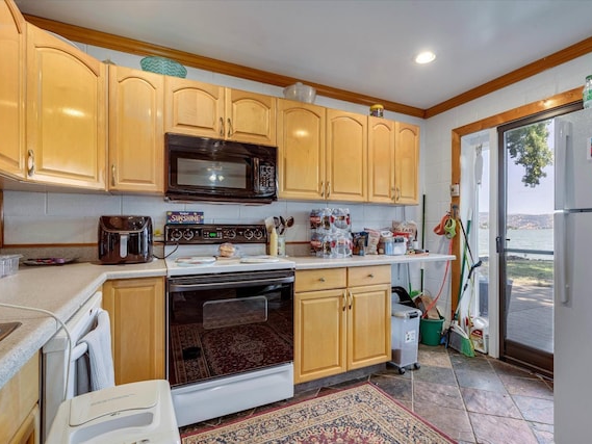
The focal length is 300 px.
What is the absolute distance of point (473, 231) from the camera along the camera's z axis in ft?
9.30

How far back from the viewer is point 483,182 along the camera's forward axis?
9.17ft

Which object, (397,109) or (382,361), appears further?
(397,109)

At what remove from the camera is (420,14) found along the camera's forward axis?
5.83 ft

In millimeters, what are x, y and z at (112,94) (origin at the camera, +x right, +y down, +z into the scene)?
(-1101, -771, 1823)

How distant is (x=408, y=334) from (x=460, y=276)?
0.88 meters

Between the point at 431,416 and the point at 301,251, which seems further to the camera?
the point at 301,251

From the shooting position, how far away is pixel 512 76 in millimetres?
2429

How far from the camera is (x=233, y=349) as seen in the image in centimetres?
182

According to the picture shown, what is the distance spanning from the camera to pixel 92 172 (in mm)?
1757

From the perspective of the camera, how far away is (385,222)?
3.08 m

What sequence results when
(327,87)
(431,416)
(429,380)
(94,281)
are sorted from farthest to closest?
(327,87), (429,380), (431,416), (94,281)

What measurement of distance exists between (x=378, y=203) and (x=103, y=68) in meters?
2.26

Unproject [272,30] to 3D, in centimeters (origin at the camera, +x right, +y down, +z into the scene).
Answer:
(-15, -126, 197)

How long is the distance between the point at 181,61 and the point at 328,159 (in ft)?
4.40

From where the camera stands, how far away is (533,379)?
7.30 feet

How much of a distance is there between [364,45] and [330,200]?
1.16 m

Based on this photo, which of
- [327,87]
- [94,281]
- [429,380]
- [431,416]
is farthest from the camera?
[327,87]

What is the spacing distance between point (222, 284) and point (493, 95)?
2.81 m

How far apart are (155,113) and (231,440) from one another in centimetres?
198

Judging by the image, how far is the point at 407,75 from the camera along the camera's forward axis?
99.6 inches

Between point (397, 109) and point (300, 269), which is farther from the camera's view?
point (397, 109)

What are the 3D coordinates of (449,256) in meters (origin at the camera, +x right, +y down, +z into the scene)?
(1.38, 0.31, 2.63)
